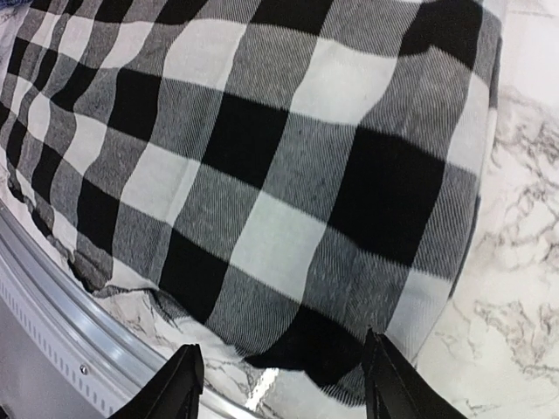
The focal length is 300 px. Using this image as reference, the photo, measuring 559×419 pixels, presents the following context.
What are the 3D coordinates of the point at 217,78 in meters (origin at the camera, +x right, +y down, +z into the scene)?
(-0.028, -0.066, 0.144)

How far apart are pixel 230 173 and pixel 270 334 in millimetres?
83

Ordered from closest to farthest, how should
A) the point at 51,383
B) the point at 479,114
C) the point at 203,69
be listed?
the point at 479,114 < the point at 203,69 < the point at 51,383

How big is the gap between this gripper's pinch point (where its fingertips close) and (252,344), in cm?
5.7

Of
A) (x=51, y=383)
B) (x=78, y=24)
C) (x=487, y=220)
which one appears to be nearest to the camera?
(x=487, y=220)

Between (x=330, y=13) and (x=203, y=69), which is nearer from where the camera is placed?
(x=330, y=13)

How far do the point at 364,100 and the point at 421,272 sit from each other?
7.3 centimetres

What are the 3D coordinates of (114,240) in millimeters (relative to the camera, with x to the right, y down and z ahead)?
(-100, 21, 172)

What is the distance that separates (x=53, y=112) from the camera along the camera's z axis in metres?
0.20

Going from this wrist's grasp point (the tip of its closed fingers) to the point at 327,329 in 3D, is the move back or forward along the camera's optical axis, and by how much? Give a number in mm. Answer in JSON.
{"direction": "forward", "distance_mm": 34}

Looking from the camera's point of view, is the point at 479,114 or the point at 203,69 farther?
the point at 203,69

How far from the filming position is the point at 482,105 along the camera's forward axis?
0.10 metres

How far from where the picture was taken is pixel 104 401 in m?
0.20

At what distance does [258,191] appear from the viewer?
0.461 ft

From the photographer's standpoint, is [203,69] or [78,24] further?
[78,24]

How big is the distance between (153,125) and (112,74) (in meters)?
0.06

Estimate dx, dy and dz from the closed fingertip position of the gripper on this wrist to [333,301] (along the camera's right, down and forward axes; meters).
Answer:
(0.026, -0.010, 0.033)

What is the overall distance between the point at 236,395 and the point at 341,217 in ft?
0.42

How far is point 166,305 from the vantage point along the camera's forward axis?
16.6cm

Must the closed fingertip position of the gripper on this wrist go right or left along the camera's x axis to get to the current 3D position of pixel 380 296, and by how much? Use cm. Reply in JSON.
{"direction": "right", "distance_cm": 4.2}

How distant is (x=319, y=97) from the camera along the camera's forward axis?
0.12m

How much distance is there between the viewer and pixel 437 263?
99mm

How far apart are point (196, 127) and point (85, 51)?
0.477 ft

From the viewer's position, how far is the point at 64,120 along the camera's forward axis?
0.19m

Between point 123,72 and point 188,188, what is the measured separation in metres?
0.10

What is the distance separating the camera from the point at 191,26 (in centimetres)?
14.8

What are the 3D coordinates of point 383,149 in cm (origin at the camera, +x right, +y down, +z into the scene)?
(4.3, -2.2, 11.1)
